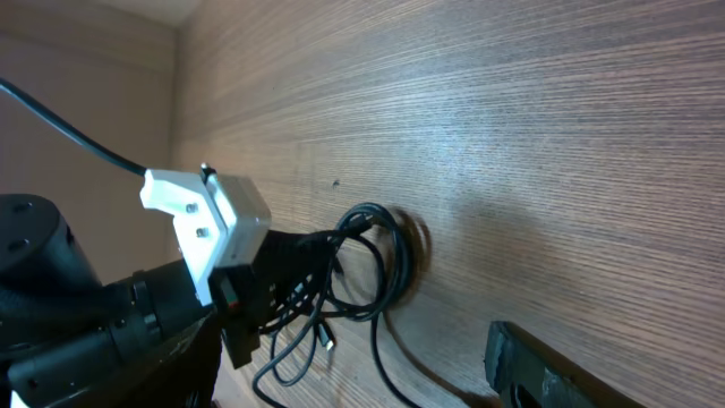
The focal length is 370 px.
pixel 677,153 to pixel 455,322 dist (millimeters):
163
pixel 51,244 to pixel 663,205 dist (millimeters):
288
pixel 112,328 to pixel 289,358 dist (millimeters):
265
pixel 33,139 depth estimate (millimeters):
743
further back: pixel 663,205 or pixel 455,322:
pixel 455,322
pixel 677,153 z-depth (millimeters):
170
